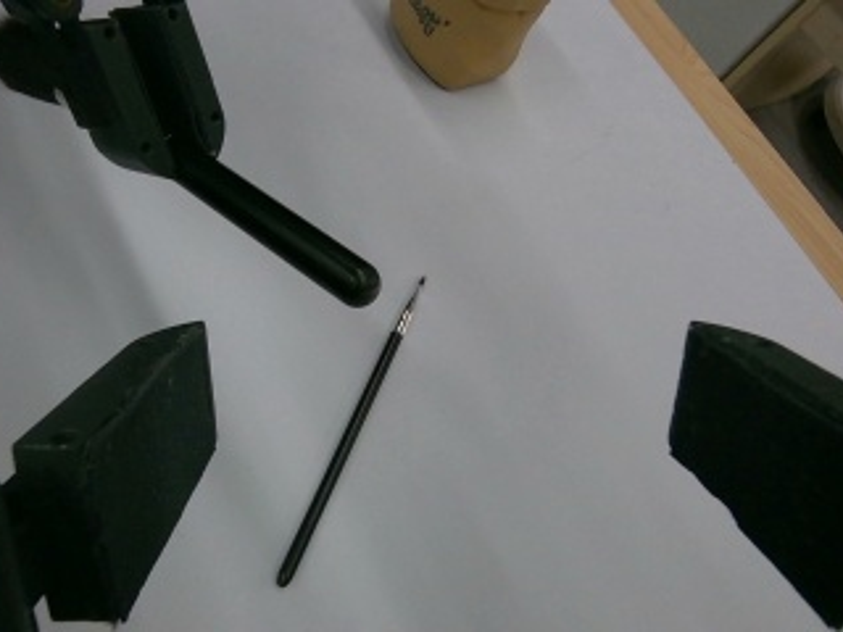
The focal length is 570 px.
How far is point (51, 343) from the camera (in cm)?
22.0
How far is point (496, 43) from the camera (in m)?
0.322
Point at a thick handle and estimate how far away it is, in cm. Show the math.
Location: (317, 256)
Opposite edges: (266, 245), (290, 211)
Apparent size = √((290 - 266)² + (245 - 211)²) = 42 px
Actual size ≈ 1.1 cm
Depth = focal length × actual size / apparent size = 570 × 1.1 / 42 = 14.9 cm
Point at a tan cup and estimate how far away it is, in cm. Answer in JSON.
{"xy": [459, 35], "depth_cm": 31.5}
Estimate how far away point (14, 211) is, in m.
0.237
